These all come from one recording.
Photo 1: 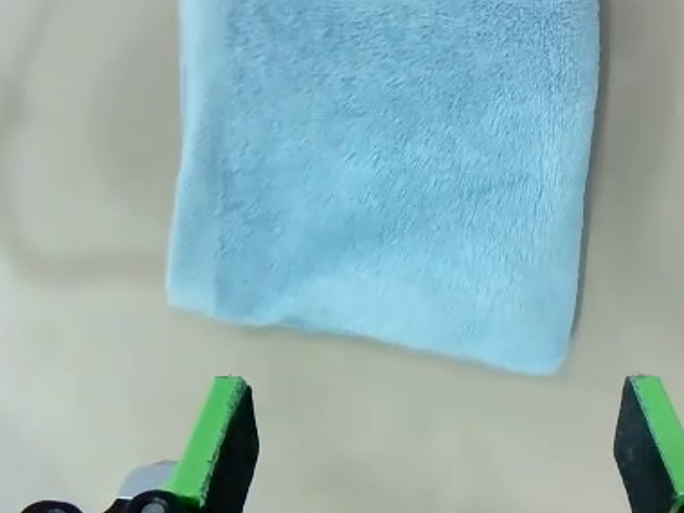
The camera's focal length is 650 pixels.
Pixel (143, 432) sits 40 centimetres from the camera.
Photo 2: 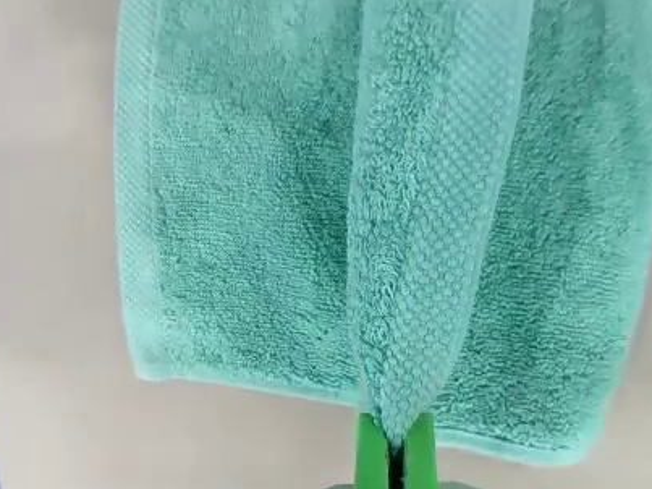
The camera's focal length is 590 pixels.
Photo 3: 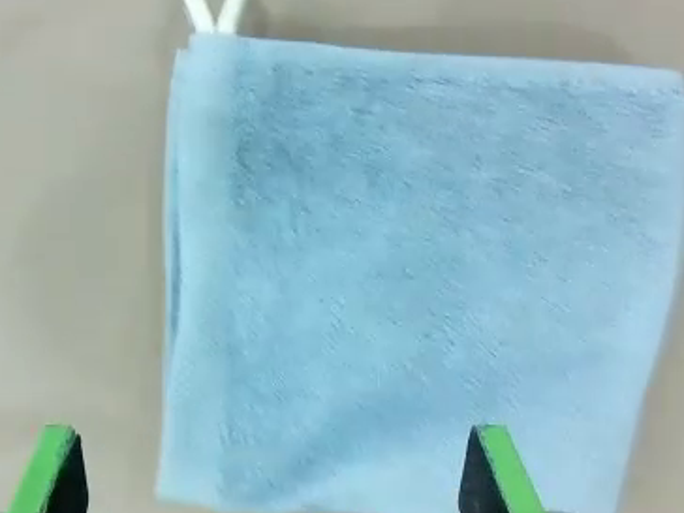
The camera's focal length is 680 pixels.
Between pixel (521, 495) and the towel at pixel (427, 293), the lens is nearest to pixel (521, 495).
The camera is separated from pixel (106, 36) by 24 centimetres.
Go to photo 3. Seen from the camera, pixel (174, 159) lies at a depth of 24 centimetres.
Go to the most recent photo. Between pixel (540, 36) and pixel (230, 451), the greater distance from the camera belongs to pixel (230, 451).
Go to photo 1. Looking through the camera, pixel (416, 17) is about 24 centimetres away.
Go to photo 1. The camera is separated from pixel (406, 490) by 33 centimetres.
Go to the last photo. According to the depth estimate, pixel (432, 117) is 23 centimetres from the camera.
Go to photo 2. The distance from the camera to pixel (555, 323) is 19 centimetres.
